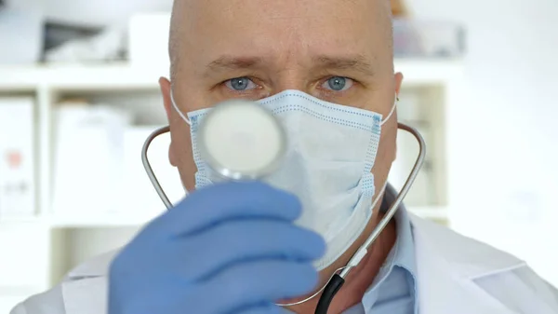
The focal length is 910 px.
Quick check: width of the stethoscope ear tube at x=150, y=168? Use mm. Roughly is fine.
5
The stethoscope chest piece width? Use mm. Roughly is fine.
45
how wide the mask ear loop at x=179, y=110 is? Use mm. Roughly is fine.
3
Depth of the stethoscope ear tube at x=150, y=168 from the viewer? Use mm. Roughly is fine.
669
How far is the stethoscope chest piece from me, looking through this camera? Use mm. Roughly is fine.
464
